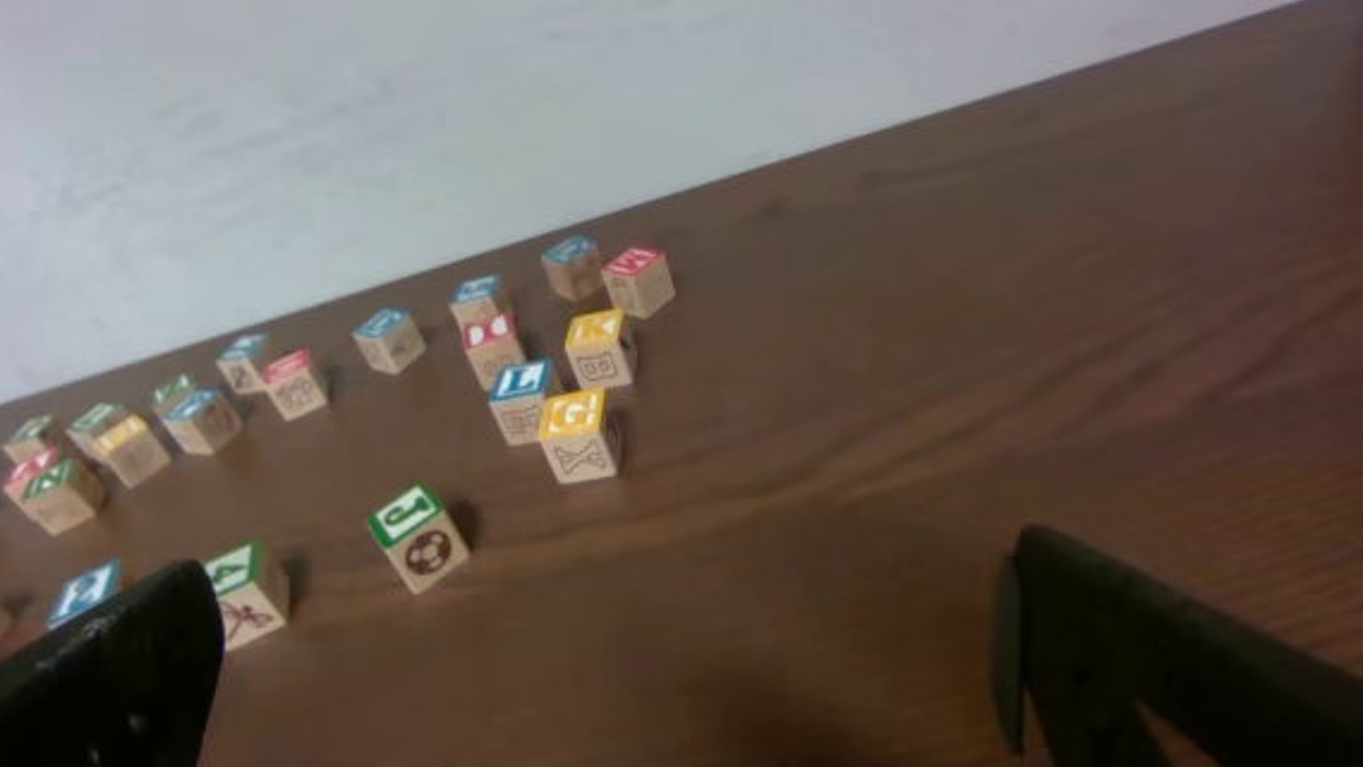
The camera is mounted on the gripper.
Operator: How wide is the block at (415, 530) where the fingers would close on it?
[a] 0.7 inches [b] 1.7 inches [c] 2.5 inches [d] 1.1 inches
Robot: [d] 1.1 inches
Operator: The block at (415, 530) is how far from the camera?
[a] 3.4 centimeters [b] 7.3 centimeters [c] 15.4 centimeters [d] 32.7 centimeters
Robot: [d] 32.7 centimeters
